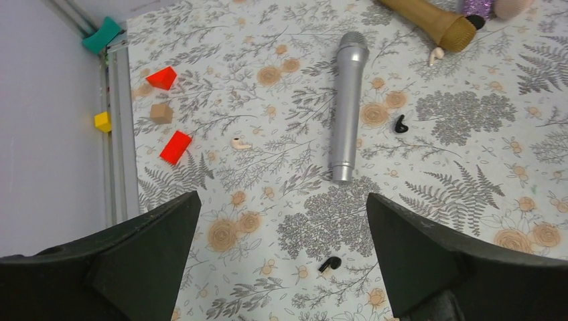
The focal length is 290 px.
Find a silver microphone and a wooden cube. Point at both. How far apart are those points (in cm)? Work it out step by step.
Silver microphone: pixel (353, 50), depth ≈ 41.8 cm
Wooden cube: pixel (160, 112), depth ≈ 45.8 cm
Difference across the image ≈ 31.1 cm
Depth difference = 45.8 − 41.8 = 4.0 cm
Distance = √(difference across the image² + depth difference²) = √(31.1² + 4.0²) = 31.4 cm
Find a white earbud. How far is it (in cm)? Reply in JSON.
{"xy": [237, 144], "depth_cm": 43.3}
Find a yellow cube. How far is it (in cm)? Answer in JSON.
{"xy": [103, 117], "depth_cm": 52.4}
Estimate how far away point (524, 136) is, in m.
0.384
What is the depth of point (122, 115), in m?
0.515
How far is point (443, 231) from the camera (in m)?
0.093
